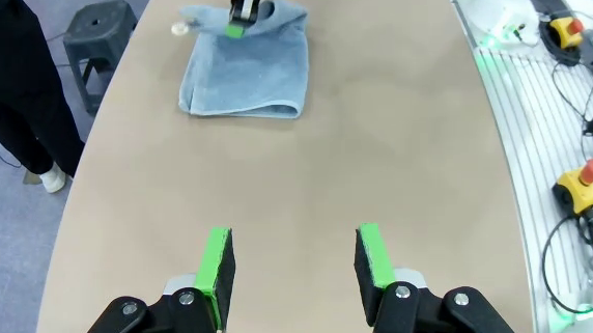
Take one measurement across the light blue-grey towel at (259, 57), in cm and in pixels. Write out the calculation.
Real size ≈ 18.2 cm
Endpoints: (191, 56), (307, 59)
Size in the image = √((307 - 191)² + (59 - 56)²) = 116 px
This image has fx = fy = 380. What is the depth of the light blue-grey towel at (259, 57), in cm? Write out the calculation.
Depth = focal length · real size / size in the image = 380 · 18.2 / 116 = 59.6 cm
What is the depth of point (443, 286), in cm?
38.7
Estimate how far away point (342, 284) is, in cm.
39.0
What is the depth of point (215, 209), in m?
0.434
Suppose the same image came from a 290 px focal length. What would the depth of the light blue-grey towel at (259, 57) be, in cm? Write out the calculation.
Depth = focal length · real size / size in the image = 290 · 18.2 / 116 = 45.5 cm
